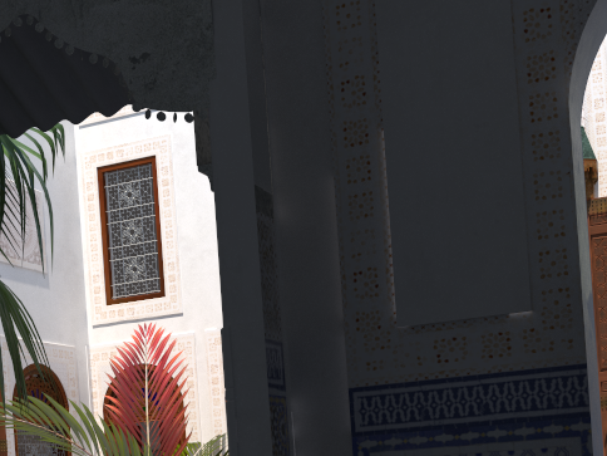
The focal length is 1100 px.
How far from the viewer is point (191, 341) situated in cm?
748

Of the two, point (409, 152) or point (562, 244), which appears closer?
point (562, 244)

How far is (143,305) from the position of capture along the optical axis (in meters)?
7.66

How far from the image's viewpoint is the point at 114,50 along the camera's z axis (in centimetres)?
215

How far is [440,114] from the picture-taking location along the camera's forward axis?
218 centimetres

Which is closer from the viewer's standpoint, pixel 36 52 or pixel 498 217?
pixel 498 217

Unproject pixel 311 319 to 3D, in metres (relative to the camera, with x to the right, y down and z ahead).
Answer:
(0.02, 0.18, 2.22)

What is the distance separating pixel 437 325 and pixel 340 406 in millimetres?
248

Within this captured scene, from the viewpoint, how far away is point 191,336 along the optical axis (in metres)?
7.49

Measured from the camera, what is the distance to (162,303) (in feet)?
25.0

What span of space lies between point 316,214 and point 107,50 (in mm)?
501

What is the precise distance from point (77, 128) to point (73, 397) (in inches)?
76.3

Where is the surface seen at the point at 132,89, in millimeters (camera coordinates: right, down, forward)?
(-315, -246, 2117)

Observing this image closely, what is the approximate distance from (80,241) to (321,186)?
5.89m

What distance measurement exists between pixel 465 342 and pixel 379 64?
1.85ft

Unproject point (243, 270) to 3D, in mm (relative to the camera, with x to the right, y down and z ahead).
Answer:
(-105, 74, 1968)

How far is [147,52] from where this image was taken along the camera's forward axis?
2.12 meters

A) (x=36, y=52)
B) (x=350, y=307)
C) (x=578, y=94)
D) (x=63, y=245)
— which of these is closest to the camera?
(x=578, y=94)

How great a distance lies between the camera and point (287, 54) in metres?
2.35

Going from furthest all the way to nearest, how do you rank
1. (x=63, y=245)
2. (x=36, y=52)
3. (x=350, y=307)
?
(x=63, y=245) > (x=36, y=52) > (x=350, y=307)

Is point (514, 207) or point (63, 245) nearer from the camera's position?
point (514, 207)

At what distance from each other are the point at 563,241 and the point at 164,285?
5.76m

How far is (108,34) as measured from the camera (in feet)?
7.08
